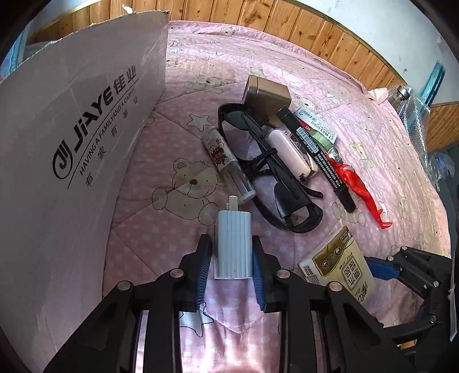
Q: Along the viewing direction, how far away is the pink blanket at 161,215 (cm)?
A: That's 12.9 centimeters.
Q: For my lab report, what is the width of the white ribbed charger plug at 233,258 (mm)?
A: About 21 millimeters, judging by the image.
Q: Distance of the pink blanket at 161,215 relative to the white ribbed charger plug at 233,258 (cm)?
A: That's roughly 6.6 centimeters.
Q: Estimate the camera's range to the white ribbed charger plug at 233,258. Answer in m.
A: Approximately 0.101 meters.
